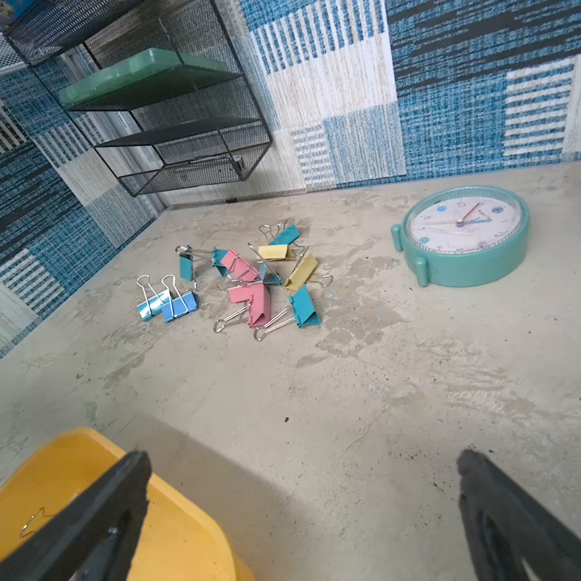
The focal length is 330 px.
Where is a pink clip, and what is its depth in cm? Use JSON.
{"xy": [238, 267], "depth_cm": 46.3}
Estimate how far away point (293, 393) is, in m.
0.317
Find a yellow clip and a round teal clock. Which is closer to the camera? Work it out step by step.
Yellow clip: at (306, 265), depth ≈ 44.0 cm
Round teal clock: at (461, 233), depth ≈ 34.6 cm
Comparison: 34.6 < 44.0
Answer: round teal clock
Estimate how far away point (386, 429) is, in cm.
26.3
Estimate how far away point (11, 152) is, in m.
0.625
